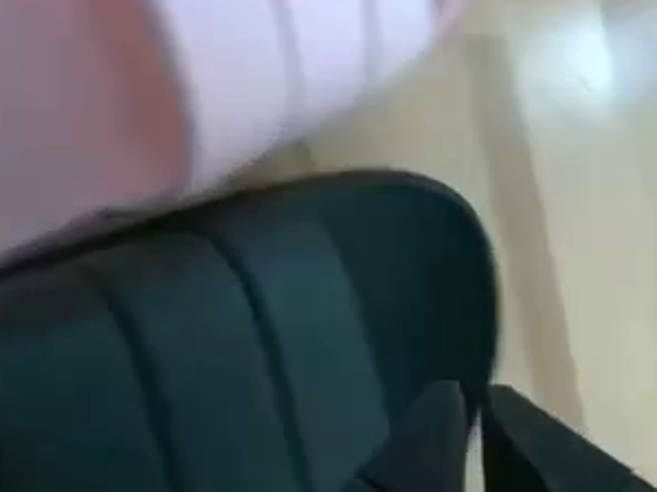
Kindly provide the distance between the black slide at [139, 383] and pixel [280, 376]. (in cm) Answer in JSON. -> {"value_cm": 3.0}
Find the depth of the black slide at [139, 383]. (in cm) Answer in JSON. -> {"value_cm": 13.7}
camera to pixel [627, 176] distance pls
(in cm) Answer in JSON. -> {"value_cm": 24.6}
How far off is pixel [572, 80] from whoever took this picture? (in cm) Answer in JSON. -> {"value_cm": 23.3}
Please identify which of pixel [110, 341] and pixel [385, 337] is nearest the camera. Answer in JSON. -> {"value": "pixel [110, 341]"}
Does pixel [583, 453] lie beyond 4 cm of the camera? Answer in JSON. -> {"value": true}
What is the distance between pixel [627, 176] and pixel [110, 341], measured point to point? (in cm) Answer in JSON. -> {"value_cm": 18.8}
